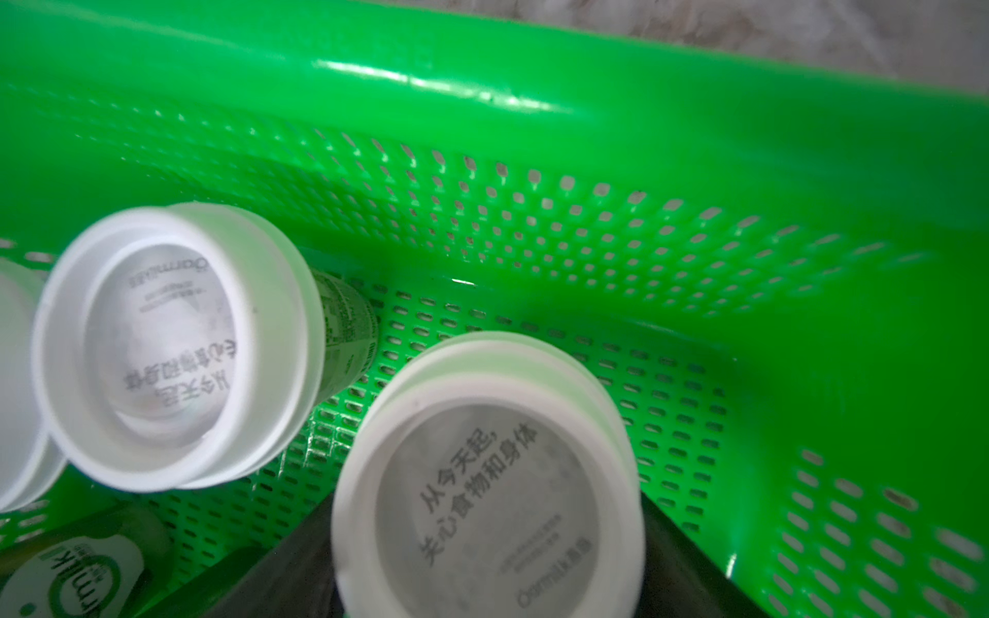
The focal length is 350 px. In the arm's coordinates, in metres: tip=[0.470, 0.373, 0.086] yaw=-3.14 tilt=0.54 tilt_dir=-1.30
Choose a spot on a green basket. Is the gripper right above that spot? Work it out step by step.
Green basket: pixel (722, 222)
Spot straight below the gripper: (489, 504)
Error right in the image ≈ 0.051 m
Error up in the image ≈ 0.066 m
Image right, in the arm's axes = (cos(yaw), sin(yaw)) = (cos(-3.14), sin(-3.14)) = (-1.000, -0.002)
Image up, in the arm's axes = (-sin(yaw), cos(yaw)) = (0.002, -1.000)
Move = error right · image right + error up · image up = 0.051 · (-1.000, -0.002) + 0.066 · (0.002, -1.000) = (-0.051, -0.066) m
Goal = tip + move = (0.470, 0.373) + (-0.051, -0.066) = (0.419, 0.307) m
Distance to move = √((-0.051)² + (-0.066)²) = 0.083 m
Lined up (within 0.02 m)? 0.083 ≥ 0.02, so no
